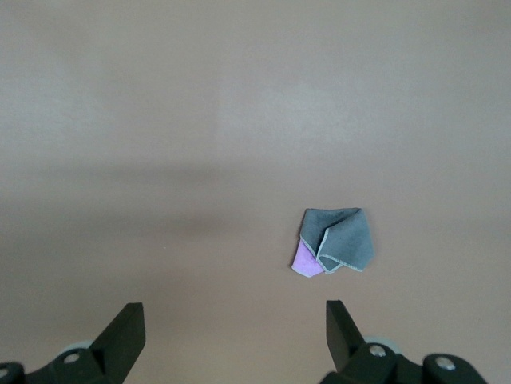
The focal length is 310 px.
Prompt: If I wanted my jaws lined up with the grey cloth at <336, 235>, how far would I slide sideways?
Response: 15.8 centimetres to the right

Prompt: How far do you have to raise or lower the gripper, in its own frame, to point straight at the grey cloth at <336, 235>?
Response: 6.3 centimetres down

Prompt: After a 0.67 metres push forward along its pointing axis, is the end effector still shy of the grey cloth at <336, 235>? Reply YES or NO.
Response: NO

